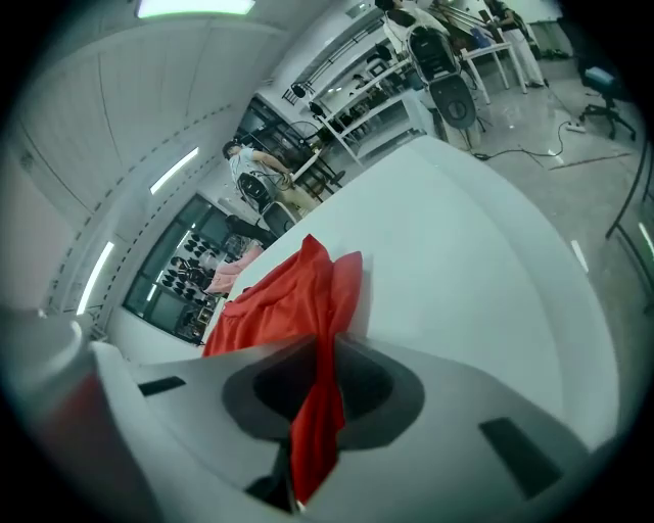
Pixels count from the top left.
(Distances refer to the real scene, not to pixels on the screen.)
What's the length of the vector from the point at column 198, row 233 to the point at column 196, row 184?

around 1.38 meters

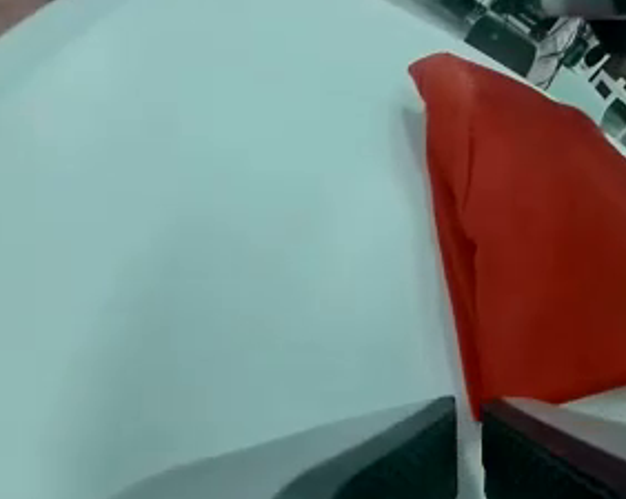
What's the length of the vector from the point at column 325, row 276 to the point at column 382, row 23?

around 0.32 meters

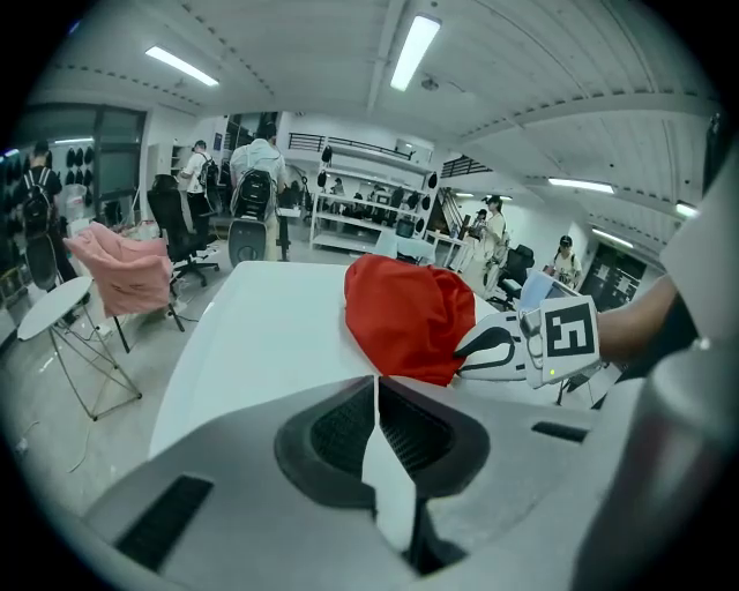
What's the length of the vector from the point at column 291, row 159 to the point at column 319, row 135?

around 1.75 meters

